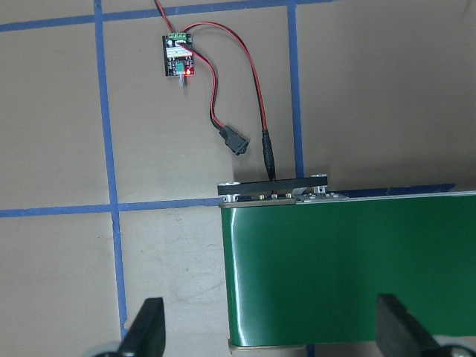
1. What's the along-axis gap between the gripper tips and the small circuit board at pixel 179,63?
0.277 meters forward.
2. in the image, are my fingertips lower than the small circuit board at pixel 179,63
Yes.
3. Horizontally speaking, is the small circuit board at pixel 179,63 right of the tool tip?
No
